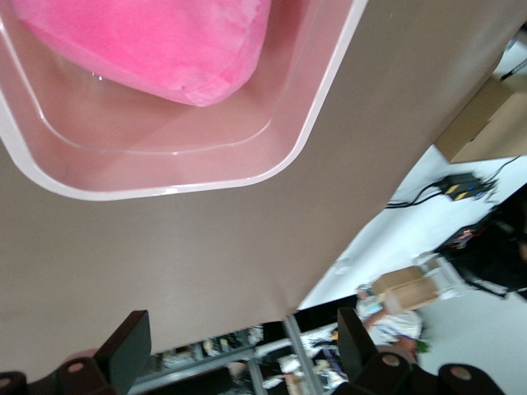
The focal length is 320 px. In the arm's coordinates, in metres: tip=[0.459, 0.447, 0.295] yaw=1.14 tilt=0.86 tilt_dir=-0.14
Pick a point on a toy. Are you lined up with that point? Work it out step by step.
Toy: pixel (157, 46)
Going straight down, the gripper lands at: (172, 78)
Error right in the picture ≈ -0.004 m
Error up in the picture ≈ 0.029 m
Picture right, in the arm's axes = (cos(yaw), sin(yaw)) = (cos(1.14), sin(1.14)) = (0.418, 0.909)
Picture up, in the arm's axes = (-sin(yaw), cos(yaw)) = (-0.909, 0.418)
Move = error right × picture right + error up × picture up = -0.004 × (0.418, 0.909) + 0.029 × (-0.909, 0.418) = (-0.028, 0.008) m
New position = tip + move = (0.459, 0.447) + (-0.028, 0.008) = (0.431, 0.455) m
Distance to move = √((-0.028)² + 0.008²) = 0.029 m
Lined up (within 0.02 m)? 0.029 ≥ 0.02, so no
